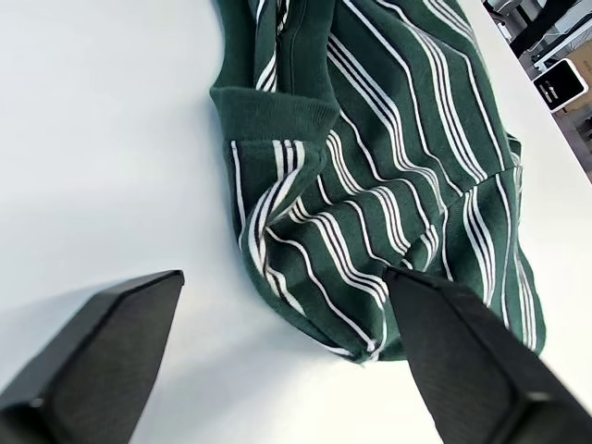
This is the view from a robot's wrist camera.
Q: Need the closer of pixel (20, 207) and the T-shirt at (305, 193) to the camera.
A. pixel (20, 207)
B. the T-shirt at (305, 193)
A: A
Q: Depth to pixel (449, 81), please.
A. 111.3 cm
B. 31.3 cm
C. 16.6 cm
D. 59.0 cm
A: C
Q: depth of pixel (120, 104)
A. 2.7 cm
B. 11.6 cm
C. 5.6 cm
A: B
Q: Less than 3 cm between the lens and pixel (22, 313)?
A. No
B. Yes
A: A
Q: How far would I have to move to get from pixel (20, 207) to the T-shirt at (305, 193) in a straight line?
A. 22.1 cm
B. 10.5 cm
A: B
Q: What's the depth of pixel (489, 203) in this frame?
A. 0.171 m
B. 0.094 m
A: A
